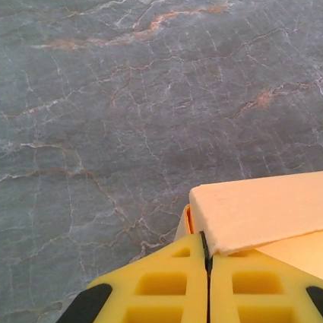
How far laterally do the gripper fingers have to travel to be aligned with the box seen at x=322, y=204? 1.5 in to the right
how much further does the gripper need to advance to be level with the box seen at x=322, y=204 approx. 0.6 in
